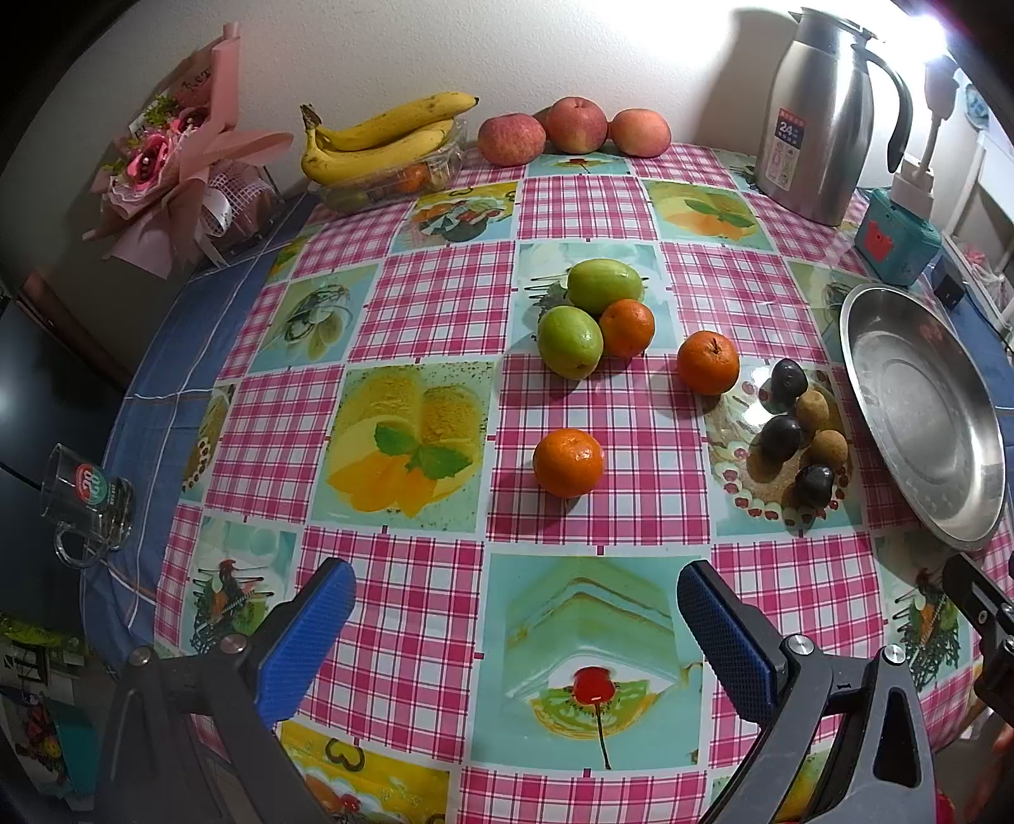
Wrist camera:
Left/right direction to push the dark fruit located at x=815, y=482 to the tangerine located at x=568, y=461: left.
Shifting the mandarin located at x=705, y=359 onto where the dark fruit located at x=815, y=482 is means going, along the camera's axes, 0.060 m to the right, 0.070 m down and 0.029 m back.
